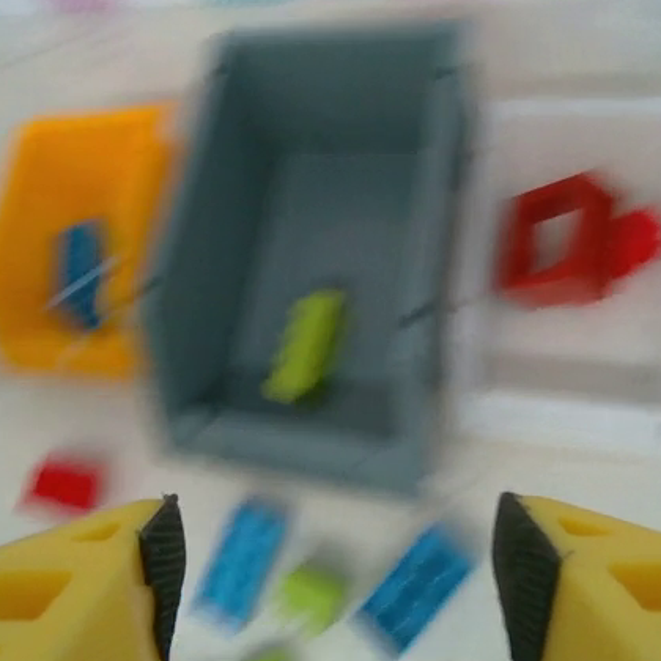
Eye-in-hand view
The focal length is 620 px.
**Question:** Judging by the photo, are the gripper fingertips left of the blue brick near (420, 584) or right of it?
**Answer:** left

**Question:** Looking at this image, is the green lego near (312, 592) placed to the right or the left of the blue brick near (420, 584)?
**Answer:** left

